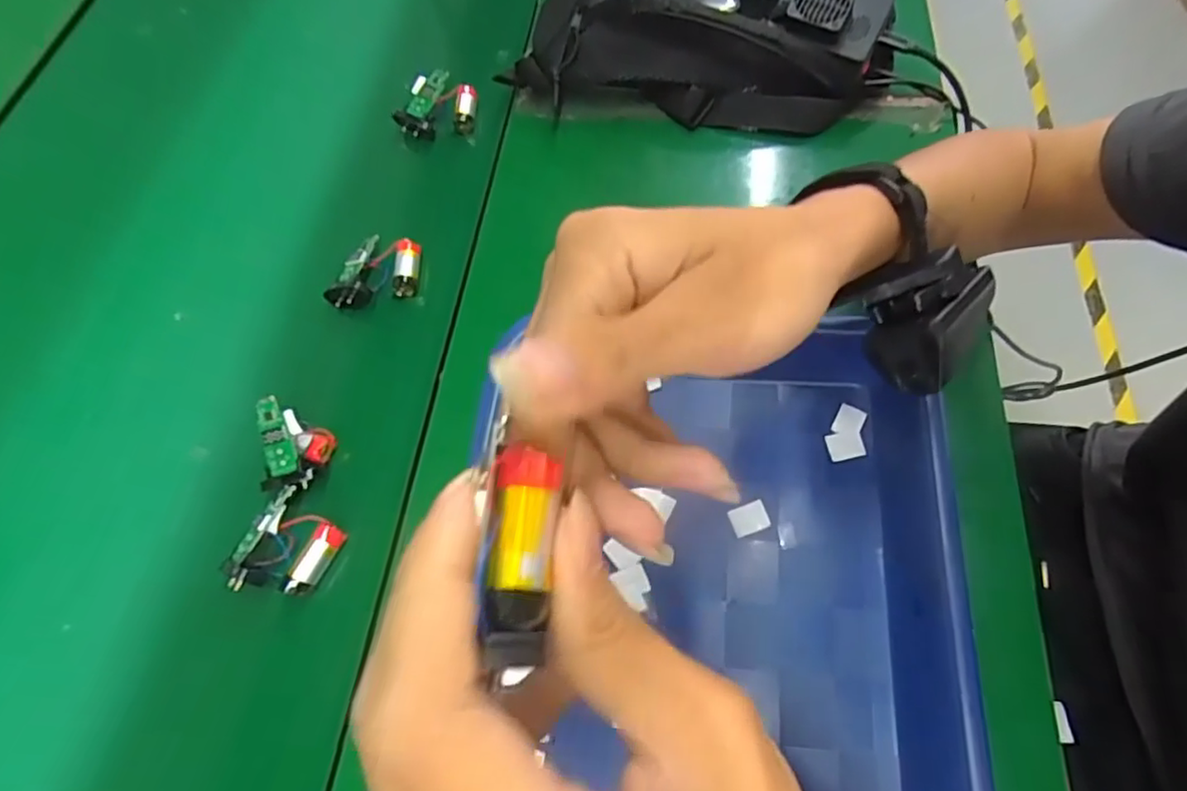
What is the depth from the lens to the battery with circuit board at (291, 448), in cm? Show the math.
Edges: (271, 395), (271, 487)
Physical size parallel to the image plane ≈ 5.3 cm
Size in pixels = 487 − 395 = 92 px
Focal length ≈ 630 px
Distance from the camera = focal length × physical size / size in pixels = 630 × 5.3 / 92 = 36.3 cm
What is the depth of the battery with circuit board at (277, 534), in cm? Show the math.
Edges: (290, 493), (226, 584)
Physical size parallel to the image plane ≈ 6.0 cm
Size in pixels = √((290 − 226)² + (584 − 493)²) = 111 px
Distance from the camera = focal length × physical size / size in pixels = 630 × 6.0 / 111 = 34.1 cm
